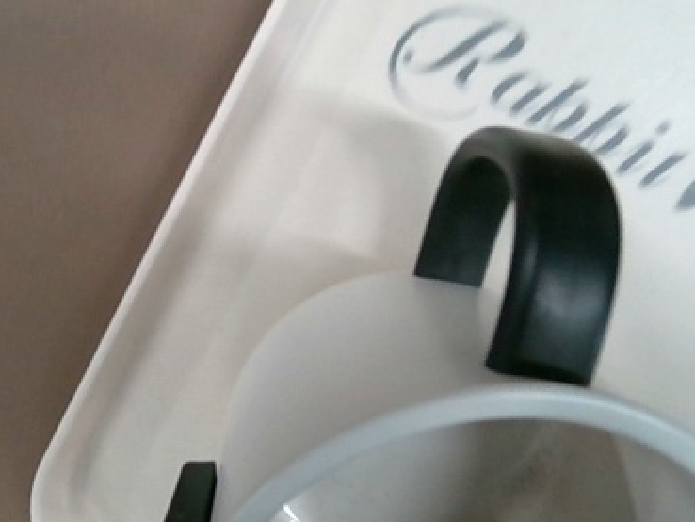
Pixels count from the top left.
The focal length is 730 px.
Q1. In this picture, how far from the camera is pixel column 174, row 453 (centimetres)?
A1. Approximately 18.8 cm

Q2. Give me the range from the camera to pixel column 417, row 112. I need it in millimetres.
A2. Approximately 174 mm

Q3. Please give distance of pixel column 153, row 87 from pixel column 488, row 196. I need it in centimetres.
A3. Approximately 8.4 cm

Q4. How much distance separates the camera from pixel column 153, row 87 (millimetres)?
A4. Approximately 174 mm

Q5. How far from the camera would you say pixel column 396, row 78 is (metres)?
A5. Approximately 0.172 m

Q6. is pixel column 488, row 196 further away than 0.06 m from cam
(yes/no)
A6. Yes

